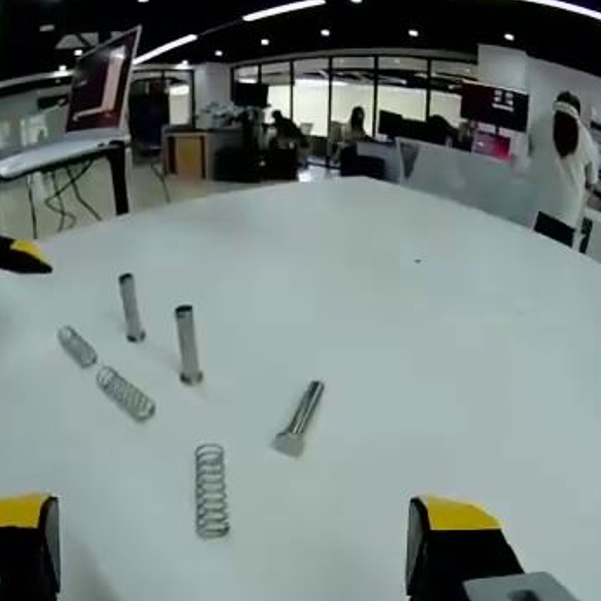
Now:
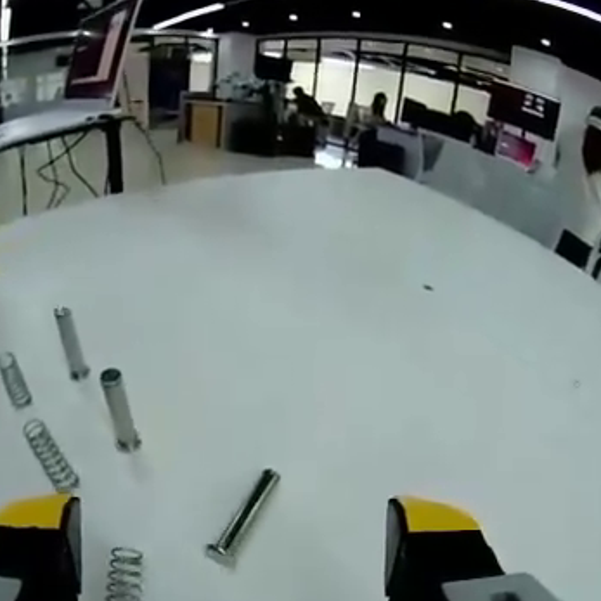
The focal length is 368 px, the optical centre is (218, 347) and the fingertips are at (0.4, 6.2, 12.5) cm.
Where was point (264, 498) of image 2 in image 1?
[316, 400]
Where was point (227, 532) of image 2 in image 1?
[294, 422]
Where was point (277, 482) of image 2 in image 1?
[323, 390]
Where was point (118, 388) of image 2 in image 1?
[189, 322]
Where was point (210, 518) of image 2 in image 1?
[274, 420]
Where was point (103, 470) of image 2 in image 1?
[173, 397]
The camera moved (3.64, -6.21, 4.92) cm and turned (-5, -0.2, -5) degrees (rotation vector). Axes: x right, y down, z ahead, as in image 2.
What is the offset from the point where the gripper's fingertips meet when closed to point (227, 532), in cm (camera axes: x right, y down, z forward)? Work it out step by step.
Match in image 1: (294, 422)
Lens distortion: too large to triangulate
Depth ~ 17.0 cm
Right of the camera ~ 0.5 cm
Down from the camera ~ 9.4 cm
Offset = (right, down, depth) - fingertips = (0.5, 9.4, 17.0) - (0.4, 6.2, 12.5) = (0.1, 3.2, 4.5) cm
Between the fingers? no
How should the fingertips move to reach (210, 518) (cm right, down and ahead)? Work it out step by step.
Match in image 1: (274, 420)
Lens distortion: too large to triangulate
Depth ~ 18.1 cm
Right of the camera ~ -0.4 cm
Down from the camera ~ 9.1 cm
Offset = (right, down, depth) - fingertips = (-0.4, 9.1, 18.1) - (0.4, 6.2, 12.5) = (-0.8, 2.9, 5.6) cm
Between the fingers? no
